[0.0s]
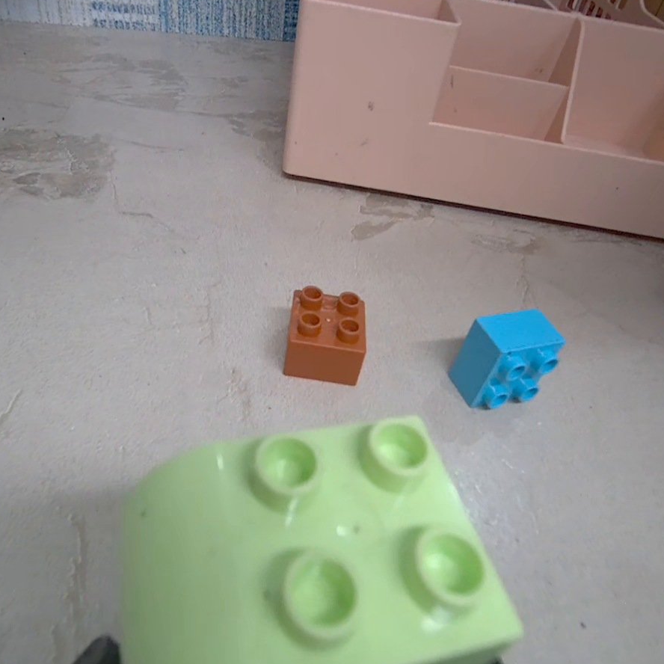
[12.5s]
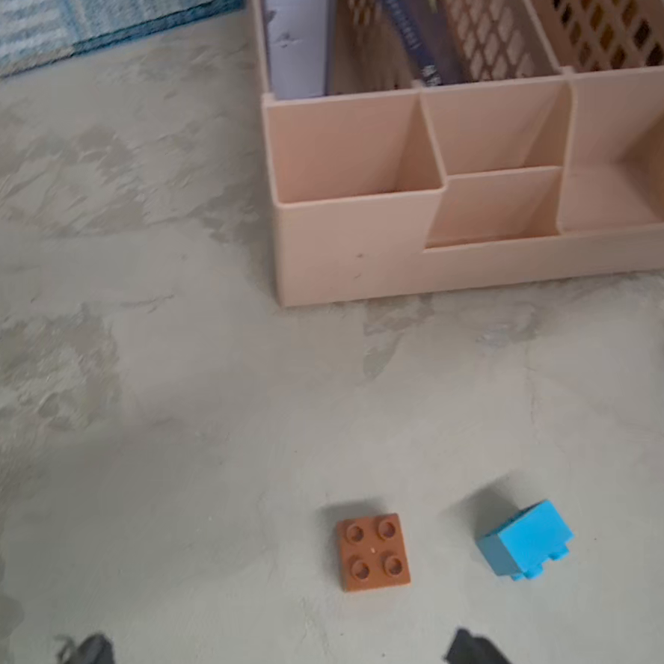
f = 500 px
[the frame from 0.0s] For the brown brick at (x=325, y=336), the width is 3.0 cm.
